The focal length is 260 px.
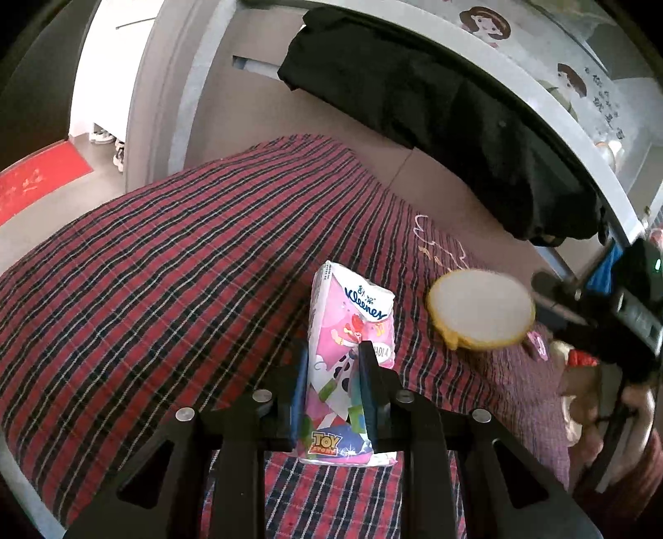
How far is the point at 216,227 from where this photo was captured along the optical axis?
7.09 inches

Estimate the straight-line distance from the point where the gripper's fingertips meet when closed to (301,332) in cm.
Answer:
3.0

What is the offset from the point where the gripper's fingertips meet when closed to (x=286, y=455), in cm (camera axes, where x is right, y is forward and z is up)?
(-2.1, -3.1, -4.8)

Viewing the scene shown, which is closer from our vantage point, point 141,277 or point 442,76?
point 141,277

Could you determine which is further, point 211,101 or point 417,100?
point 211,101

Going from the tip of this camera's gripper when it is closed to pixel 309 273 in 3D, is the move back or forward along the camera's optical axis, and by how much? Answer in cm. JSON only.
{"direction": "forward", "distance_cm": 6.1}

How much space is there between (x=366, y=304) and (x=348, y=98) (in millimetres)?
353

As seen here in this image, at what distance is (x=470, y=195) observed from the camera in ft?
1.240

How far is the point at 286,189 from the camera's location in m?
0.262

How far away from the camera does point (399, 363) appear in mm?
167

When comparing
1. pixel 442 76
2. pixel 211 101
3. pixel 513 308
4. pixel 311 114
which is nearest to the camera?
pixel 513 308

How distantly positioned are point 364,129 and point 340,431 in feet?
1.445

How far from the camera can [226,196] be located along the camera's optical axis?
211 millimetres

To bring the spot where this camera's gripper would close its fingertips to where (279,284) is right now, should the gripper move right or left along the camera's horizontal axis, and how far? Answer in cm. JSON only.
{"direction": "left", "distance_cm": 3.6}

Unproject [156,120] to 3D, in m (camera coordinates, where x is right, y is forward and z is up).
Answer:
(-0.393, 0.381, 0.358)

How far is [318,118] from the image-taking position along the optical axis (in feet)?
1.315

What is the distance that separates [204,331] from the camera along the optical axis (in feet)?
0.410

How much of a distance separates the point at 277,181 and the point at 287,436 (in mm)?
259

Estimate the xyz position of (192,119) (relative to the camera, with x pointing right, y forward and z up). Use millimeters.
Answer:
(-346, 467, 398)

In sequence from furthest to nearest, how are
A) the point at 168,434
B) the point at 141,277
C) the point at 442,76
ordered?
the point at 442,76, the point at 141,277, the point at 168,434

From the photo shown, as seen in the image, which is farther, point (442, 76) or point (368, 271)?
point (442, 76)

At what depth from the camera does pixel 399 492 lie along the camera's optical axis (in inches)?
4.02

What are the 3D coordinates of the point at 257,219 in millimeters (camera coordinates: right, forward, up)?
(-65, 209, 52)

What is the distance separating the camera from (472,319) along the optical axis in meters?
0.203

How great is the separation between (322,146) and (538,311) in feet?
1.215

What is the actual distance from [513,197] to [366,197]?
236 mm

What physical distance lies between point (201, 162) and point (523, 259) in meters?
0.763
